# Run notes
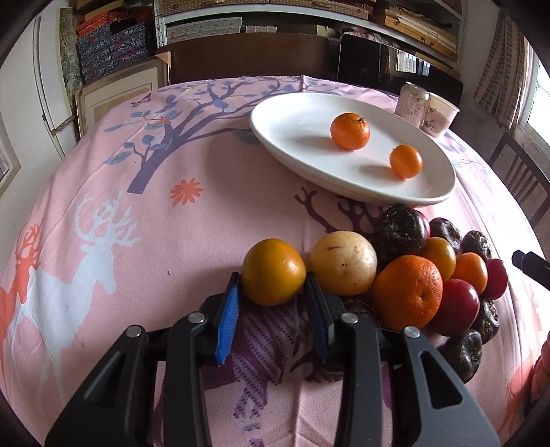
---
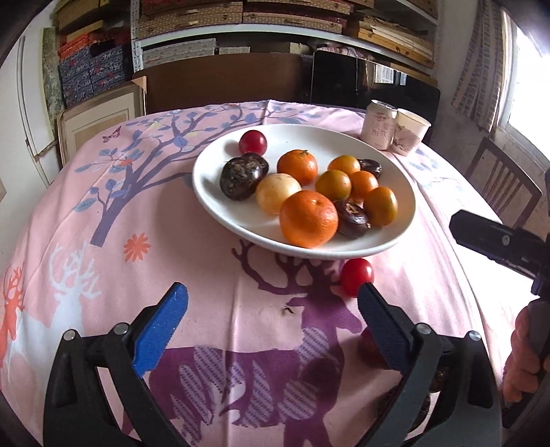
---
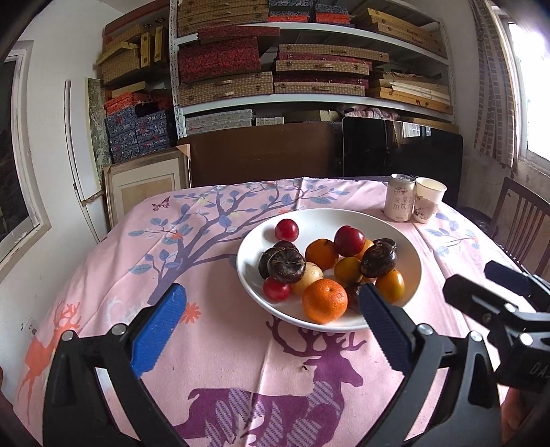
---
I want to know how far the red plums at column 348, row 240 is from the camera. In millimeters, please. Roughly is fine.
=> 244
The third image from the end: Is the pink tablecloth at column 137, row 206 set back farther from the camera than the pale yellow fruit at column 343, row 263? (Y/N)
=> Y.
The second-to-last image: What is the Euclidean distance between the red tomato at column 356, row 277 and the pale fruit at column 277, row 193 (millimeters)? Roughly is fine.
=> 96
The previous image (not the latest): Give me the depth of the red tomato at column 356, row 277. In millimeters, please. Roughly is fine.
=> 143
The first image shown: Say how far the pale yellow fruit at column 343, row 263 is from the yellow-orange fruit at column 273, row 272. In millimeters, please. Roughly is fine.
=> 39
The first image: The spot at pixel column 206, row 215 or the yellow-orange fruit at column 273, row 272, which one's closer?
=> yellow-orange fruit at column 273, row 272
